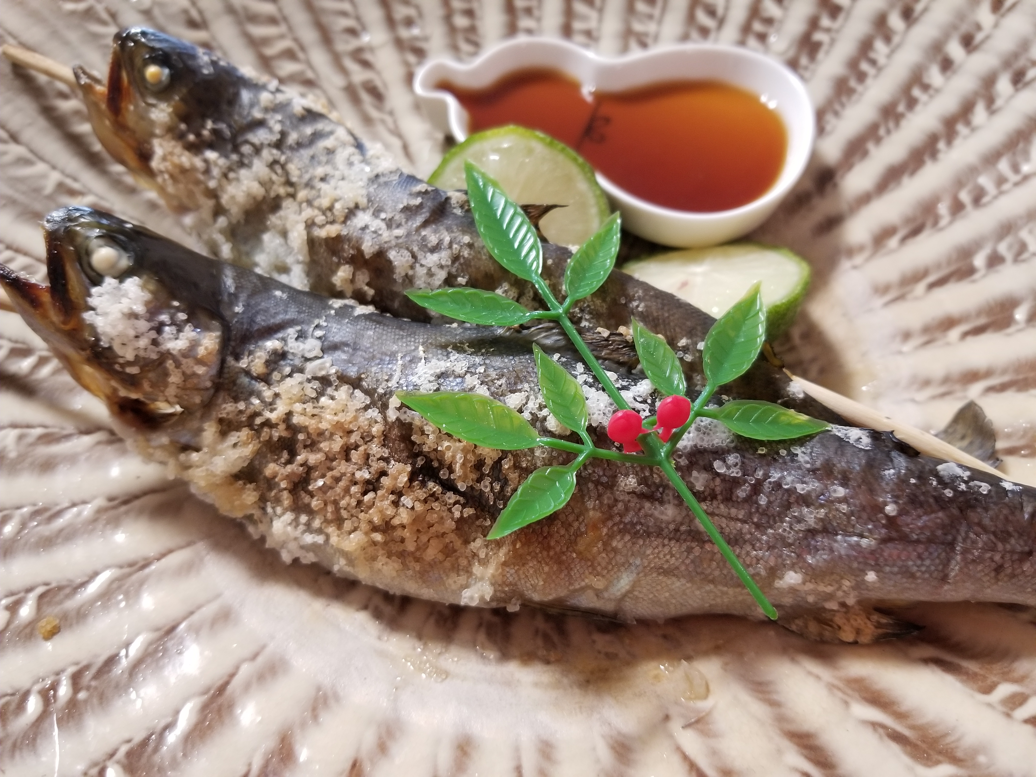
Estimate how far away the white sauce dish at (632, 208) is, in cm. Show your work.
Edge pixels: (422, 107), (815, 122)
Real size ~ 11.0 cm
Size in the image = sqrt((815 - 422)**2 + (122 - 107)**2) = 393 px
Focal length ~ 780 px
Depth = focal length * real size / size in the image = 780 * 11.0 / 393 = 21.8 cm
